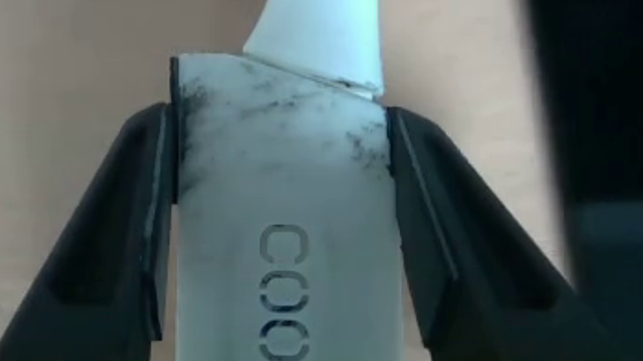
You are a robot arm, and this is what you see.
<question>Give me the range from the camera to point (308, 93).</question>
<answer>Around 12 cm.</answer>
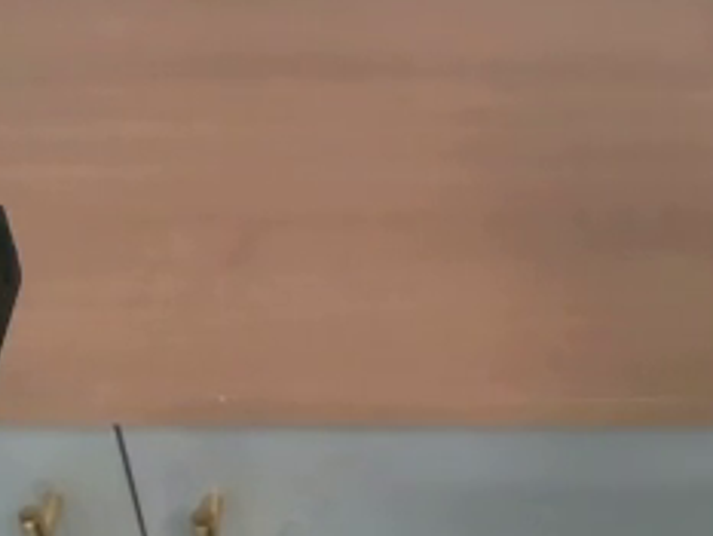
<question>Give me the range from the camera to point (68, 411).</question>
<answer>Around 41 cm.</answer>
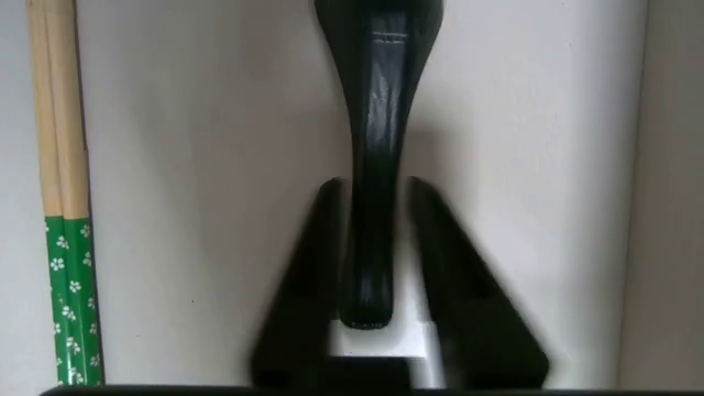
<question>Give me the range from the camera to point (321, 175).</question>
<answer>Around 14 cm.</answer>
